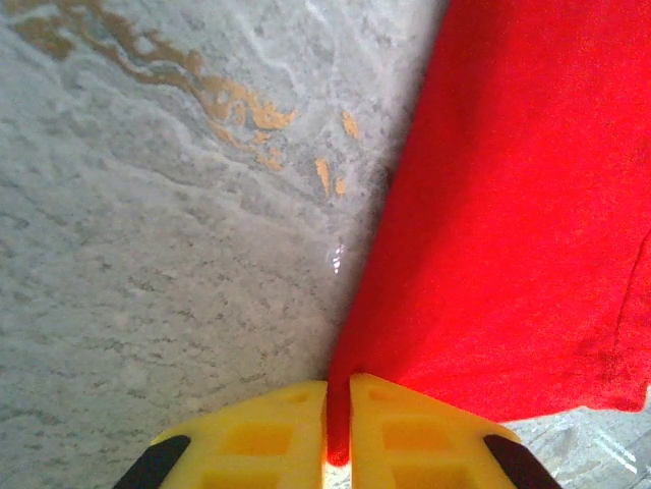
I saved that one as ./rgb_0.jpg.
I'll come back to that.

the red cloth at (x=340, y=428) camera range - 0.087 meters
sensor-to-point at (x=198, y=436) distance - 0.063 meters
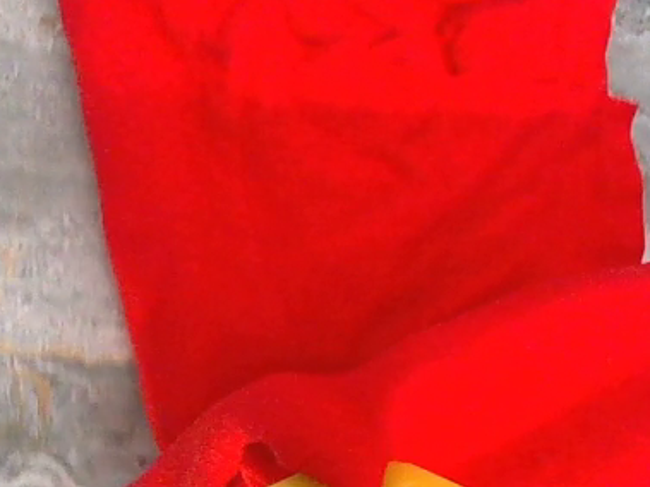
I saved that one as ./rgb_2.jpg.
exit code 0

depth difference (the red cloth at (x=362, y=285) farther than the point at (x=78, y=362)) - 0.040 meters
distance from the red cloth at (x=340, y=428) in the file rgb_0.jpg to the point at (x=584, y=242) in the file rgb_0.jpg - 0.081 meters
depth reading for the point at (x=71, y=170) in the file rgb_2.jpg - 0.234 meters
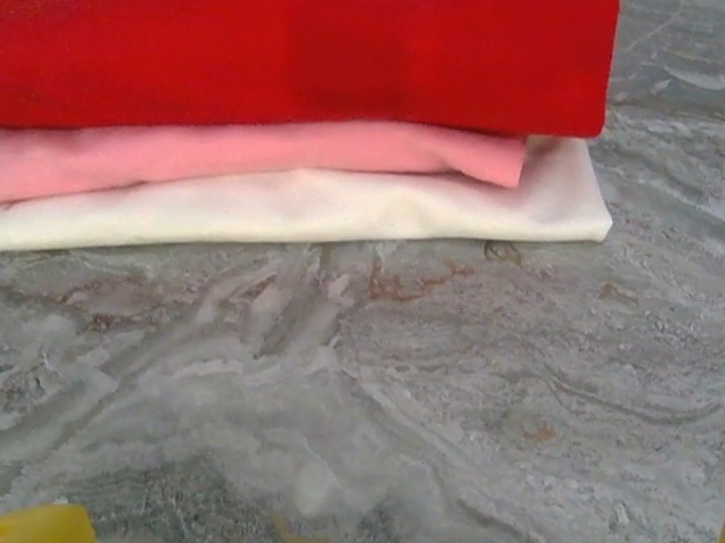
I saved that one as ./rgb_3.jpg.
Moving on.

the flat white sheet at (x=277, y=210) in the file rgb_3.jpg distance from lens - 0.231 meters
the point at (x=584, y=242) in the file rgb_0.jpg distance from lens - 0.107 meters
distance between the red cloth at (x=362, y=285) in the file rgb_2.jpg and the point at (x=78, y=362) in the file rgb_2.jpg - 0.105 meters
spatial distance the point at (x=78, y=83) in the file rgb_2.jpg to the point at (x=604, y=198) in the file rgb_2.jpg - 0.240 meters
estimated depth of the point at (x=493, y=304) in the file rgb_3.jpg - 0.210 meters
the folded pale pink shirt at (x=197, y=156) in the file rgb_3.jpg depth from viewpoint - 0.229 meters
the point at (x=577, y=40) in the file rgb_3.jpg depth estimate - 0.194 meters
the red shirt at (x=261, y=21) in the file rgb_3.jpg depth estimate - 0.203 meters
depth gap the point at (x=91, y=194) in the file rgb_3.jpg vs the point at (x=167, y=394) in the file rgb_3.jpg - 0.041 meters
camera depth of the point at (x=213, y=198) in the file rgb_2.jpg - 0.244 meters
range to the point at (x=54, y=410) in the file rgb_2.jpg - 0.215 meters
